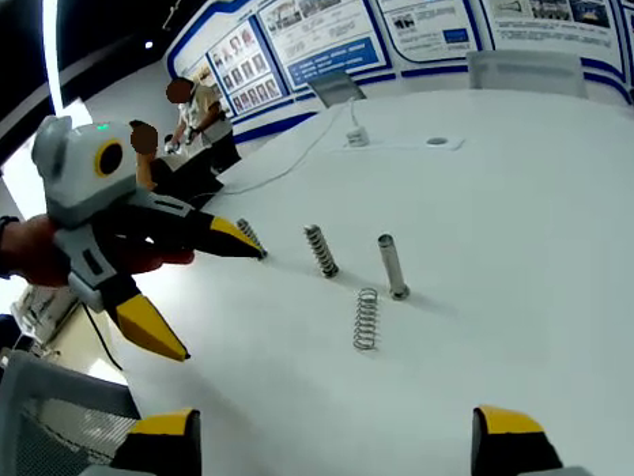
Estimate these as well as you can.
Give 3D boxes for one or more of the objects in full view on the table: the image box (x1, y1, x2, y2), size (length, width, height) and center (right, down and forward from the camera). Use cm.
metal pin: [378, 234, 410, 301]; [1.3, 1.3, 5.5]; [5.8, 2.5, 21.3] cm

